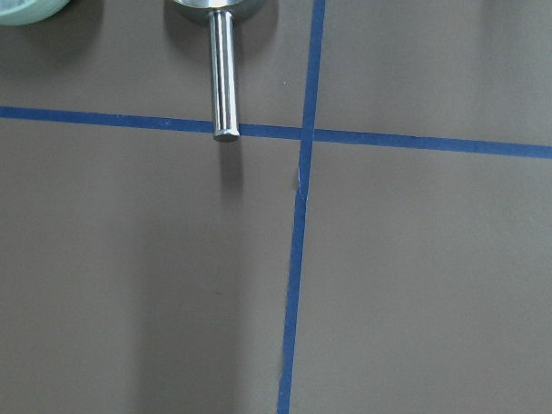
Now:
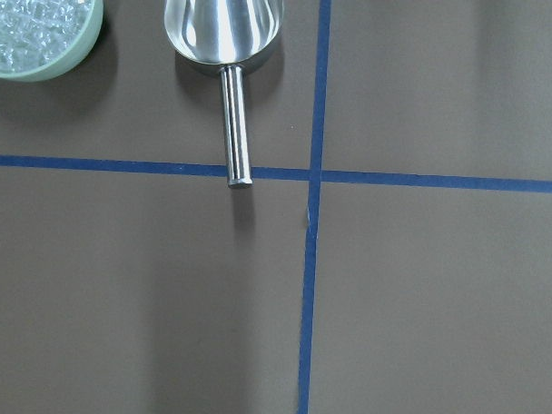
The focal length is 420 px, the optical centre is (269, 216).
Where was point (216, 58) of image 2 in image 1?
[205, 2]
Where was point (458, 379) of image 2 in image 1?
[448, 348]
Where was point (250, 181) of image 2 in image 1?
[237, 133]
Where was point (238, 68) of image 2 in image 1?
[228, 13]
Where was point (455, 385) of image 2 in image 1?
[444, 354]
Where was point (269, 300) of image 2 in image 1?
[255, 263]
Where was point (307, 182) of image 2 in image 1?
[298, 141]
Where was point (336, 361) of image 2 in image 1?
[323, 327]
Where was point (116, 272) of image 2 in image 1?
[98, 230]
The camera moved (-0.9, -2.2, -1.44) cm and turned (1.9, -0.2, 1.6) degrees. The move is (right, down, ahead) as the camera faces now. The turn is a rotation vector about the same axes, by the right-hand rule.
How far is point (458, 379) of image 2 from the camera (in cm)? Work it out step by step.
Same point in image 1: (448, 348)
Lens distortion: small
With the camera's turn undone = (448, 348) rotated by (-1.9, 0.2, -1.6) degrees = (456, 359)
Parallax in y = 359 - 379 = -20 px
Pixels from centre = 359 - 216 = 143 px
Depth = (focal length * move down - pixels from centre * move ahead) / parallax = (420 * (-2.2) - 143 * (-1.44)) / (-20) = (-924 - (-205.92)) / (-20) = -718.08 / (-20) = 35.9 cm
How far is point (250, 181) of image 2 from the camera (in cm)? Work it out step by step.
Same point in image 1: (237, 133)
Lens distortion: small
With the camera's turn undone = (237, 133) rotated by (-1.9, 0.2, -1.6) degrees = (237, 148)
Parallax in y = 148 - 181 = -33 px
Pixels from centre = 148 - 216 = -68 px
Depth = (focal length * move down - pixels from centre * move ahead) / parallax = (420 * (-2.2) - (-68) * (-1.44)) / (-33) = (-924 - 97.92) / (-33) = -1021.92 / (-33) = 31.0 cm
